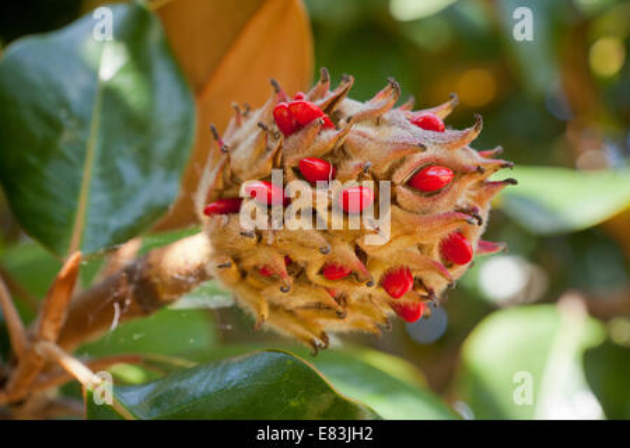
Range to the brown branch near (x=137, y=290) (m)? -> 0.344 m.
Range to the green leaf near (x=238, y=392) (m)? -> 0.312 m.
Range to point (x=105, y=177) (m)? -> 0.398 m.
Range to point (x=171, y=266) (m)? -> 0.337 m.
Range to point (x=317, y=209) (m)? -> 0.298 m.
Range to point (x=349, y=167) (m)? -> 0.296 m.
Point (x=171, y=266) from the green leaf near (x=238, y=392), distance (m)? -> 0.049 m.
